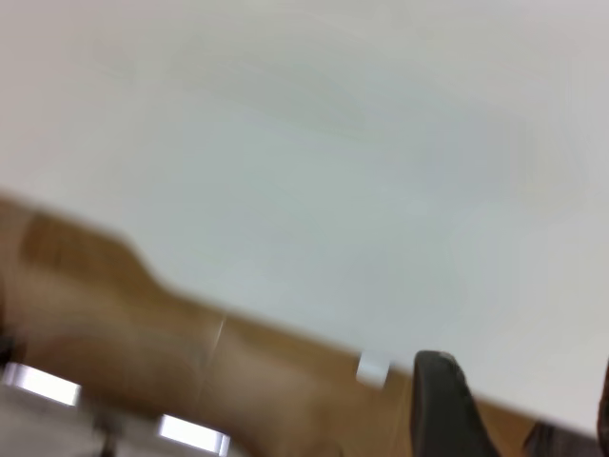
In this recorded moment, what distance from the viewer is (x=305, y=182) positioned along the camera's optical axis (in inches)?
17.53

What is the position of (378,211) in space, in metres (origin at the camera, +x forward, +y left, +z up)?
(0.444, -0.061, 0.017)

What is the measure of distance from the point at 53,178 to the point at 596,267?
1.362 feet

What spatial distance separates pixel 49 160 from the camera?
0.442 m

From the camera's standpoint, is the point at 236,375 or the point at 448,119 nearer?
the point at 448,119

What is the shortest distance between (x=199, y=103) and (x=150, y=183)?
0.073 m

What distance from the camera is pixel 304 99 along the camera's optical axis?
45.4 centimetres

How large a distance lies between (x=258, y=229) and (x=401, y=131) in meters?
0.135

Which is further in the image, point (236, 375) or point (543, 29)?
point (236, 375)

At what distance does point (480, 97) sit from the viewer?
18.02 inches

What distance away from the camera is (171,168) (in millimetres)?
444

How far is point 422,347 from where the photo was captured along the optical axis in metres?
0.429

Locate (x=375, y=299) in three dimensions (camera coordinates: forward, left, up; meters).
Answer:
(0.433, -0.057, -0.049)

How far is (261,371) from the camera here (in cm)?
98.0

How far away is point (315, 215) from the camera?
1.450ft

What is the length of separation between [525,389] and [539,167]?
0.169m

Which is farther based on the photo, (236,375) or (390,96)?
(236,375)

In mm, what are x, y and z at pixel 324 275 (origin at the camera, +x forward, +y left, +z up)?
(435, -19, -32)

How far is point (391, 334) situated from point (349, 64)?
8.37 inches

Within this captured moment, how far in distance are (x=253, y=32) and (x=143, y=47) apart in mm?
87

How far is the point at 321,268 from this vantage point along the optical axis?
0.436 m
